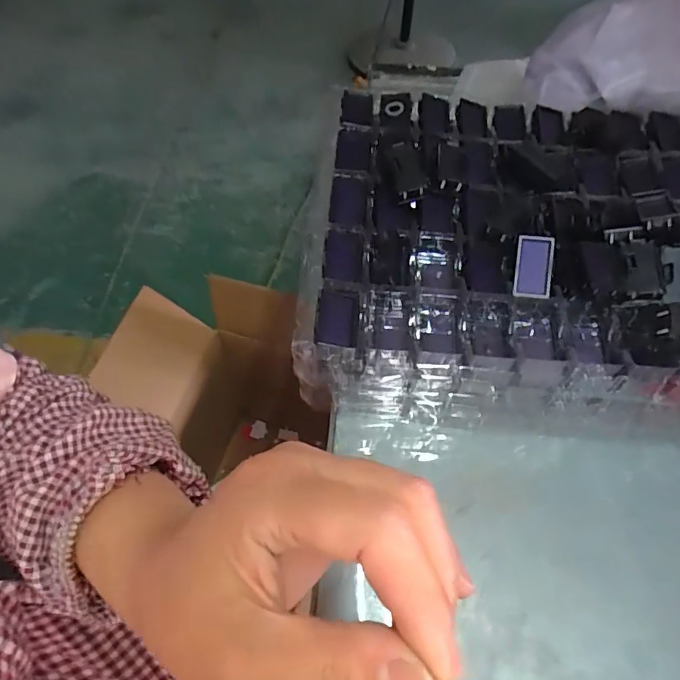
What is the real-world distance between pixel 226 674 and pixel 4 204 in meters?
2.02

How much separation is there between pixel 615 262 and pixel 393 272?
0.492 feet

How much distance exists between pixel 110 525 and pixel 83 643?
24.7 centimetres

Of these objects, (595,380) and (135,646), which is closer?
(595,380)

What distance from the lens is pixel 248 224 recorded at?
161.2cm

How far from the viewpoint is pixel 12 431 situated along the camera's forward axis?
27.1 cm

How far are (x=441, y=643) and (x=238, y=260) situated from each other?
1.46m

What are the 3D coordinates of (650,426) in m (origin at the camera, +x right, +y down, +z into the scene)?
(0.220, 0.062, 0.353)

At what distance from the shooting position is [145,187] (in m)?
1.70

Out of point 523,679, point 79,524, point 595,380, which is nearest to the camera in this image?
point 79,524

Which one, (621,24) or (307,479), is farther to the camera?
(621,24)

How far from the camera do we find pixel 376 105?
460mm

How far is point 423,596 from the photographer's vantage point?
12.9cm

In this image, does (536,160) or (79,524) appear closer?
(79,524)

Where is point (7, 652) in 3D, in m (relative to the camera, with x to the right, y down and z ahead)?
(-0.153, 0.144, 0.222)

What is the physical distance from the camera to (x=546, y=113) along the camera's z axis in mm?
454

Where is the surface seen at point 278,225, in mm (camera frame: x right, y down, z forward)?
(-190, -344, 1556)

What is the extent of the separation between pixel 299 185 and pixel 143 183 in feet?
1.71

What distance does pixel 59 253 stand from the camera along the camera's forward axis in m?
1.59

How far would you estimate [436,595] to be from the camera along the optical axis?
130 mm

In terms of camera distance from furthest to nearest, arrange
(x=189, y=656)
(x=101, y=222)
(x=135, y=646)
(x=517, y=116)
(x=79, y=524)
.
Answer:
(x=101, y=222)
(x=517, y=116)
(x=135, y=646)
(x=79, y=524)
(x=189, y=656)

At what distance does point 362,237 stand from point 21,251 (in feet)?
5.32

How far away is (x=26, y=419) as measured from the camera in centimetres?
27.3
